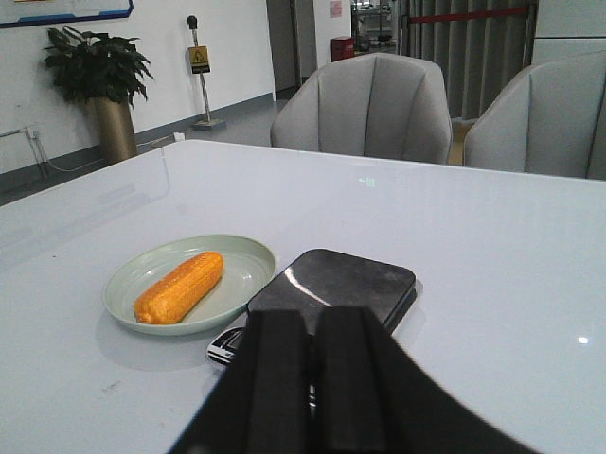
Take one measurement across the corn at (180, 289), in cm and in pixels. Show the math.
Actual size ≈ 4.3 cm
Edge pixels: (168, 274), (193, 305)
Size in pixels = √((193 − 168)² + (305 − 274)²) = 40 px
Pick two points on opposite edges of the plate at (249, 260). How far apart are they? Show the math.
Actual size ≈ 19.0 cm
Edge pixels: (106, 306), (274, 264)
Size in pixels = √((274 − 106)² + (306 − 264)²) = 173 px
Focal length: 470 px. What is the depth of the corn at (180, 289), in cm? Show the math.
Depth = focal length × actual size ÷ size in pixels = 470 × 4.3 ÷ 40 = 50.5 cm
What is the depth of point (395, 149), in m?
1.204
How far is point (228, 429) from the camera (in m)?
0.072
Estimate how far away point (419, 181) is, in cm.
83.2
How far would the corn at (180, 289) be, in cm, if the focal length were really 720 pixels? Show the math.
Depth = focal length × actual size ÷ size in pixels = 720 × 4.3 ÷ 40 = 77.4 cm
